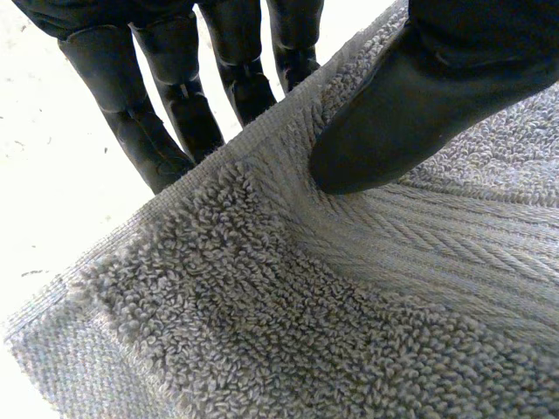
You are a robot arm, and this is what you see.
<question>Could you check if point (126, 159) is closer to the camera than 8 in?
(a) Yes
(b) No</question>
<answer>b</answer>
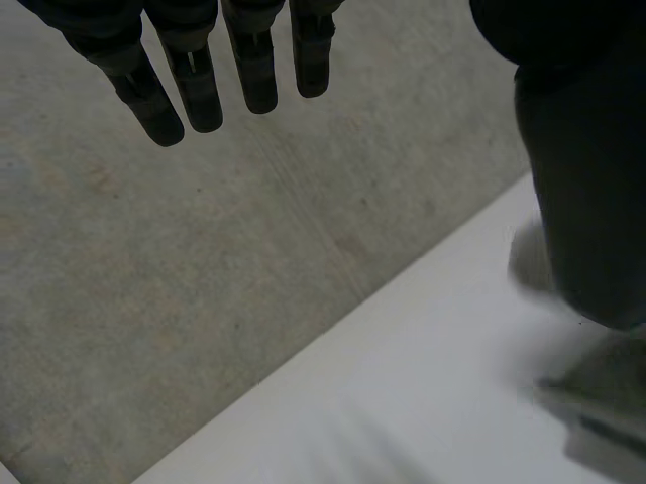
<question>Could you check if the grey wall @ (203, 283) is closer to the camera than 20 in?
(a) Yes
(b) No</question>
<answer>b</answer>
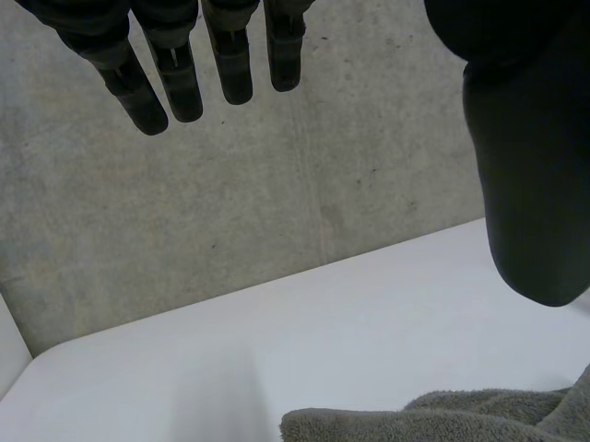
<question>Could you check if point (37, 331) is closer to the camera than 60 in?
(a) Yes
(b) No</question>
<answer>a</answer>
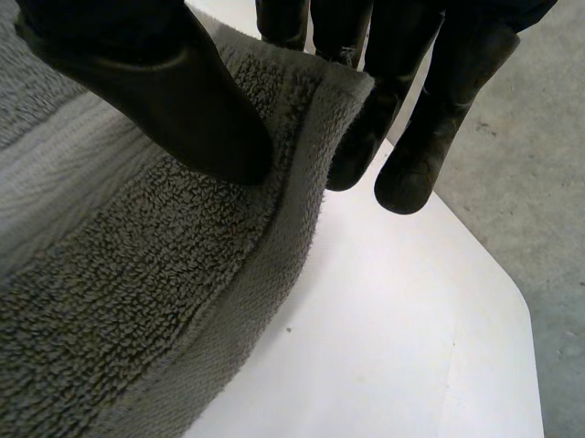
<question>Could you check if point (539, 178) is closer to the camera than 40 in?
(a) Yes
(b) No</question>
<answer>a</answer>
